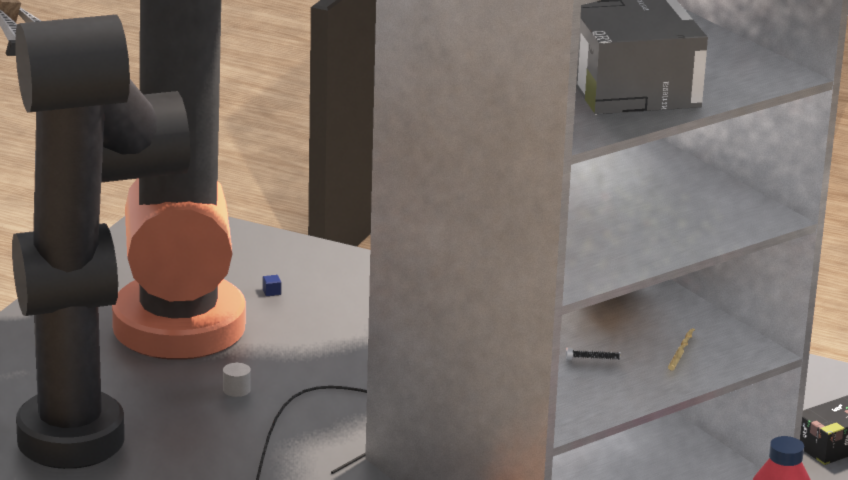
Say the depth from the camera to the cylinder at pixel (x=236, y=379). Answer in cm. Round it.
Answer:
257 cm
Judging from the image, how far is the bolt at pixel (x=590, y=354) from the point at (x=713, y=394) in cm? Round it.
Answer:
12 cm
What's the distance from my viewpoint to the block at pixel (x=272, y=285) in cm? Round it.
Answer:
277 cm
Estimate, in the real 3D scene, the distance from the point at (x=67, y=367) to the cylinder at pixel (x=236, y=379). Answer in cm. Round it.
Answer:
21 cm
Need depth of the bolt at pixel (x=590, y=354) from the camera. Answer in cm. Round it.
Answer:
236 cm
